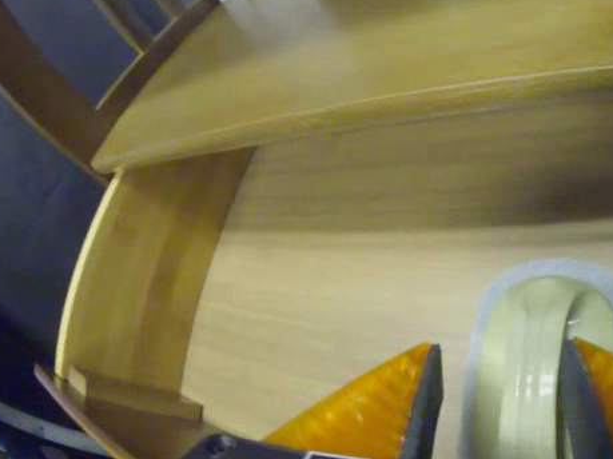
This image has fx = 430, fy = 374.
[request] Which one's nearer, the surface at (538, 150) or the surface at (237, 147)? Use a full sentence.
[reply] Checking the surface at (538, 150) against the surface at (237, 147), the one with less depth is the surface at (237, 147).
[request] Depth reading at the surface at (365, 424)? Use a full sentence.
[reply] In this image, the depth of the surface at (365, 424) is roughly 0.100 m.
[request] Distance of the drawer at (331, 279) from the lens? Use a full sentence.
[reply] In camera coordinates, the drawer at (331, 279) has a depth of 0.255 m.
[request] Let me know the depth of the surface at (207, 139). Use a full sentence.
[reply] The camera is separated from the surface at (207, 139) by 0.185 m.
[request] Give the depth of the surface at (359, 263) relative to the camera. Use a full sentence.
[reply] Along the camera's viewing axis, the surface at (359, 263) is 0.248 m out.
[request] Looking at this photo, what's the depth of the surface at (179, 54)? Use a full sentence.
[reply] The picture puts the surface at (179, 54) at a depth of 0.295 m.
